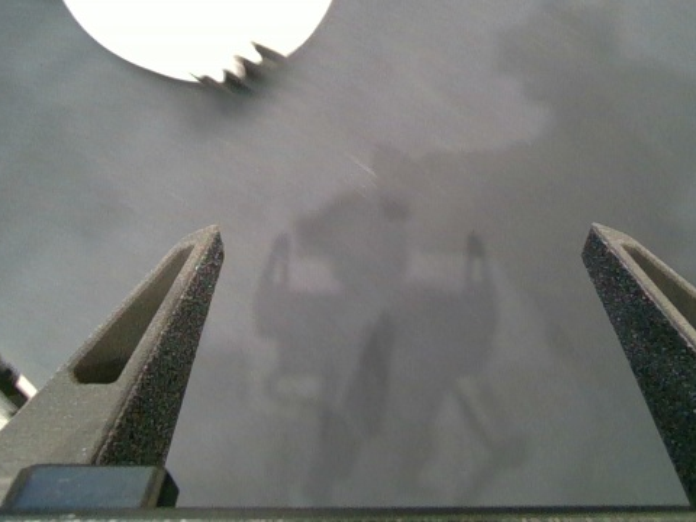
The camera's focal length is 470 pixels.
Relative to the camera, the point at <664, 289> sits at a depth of 10.0 centimeters.
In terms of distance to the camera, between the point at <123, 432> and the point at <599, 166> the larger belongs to the point at <599, 166>.
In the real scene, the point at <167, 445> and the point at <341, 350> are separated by 18.2 centimeters, point to point.
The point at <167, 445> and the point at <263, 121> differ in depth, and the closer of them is the point at <167, 445>.
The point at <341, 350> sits 27.0 centimeters from the camera.
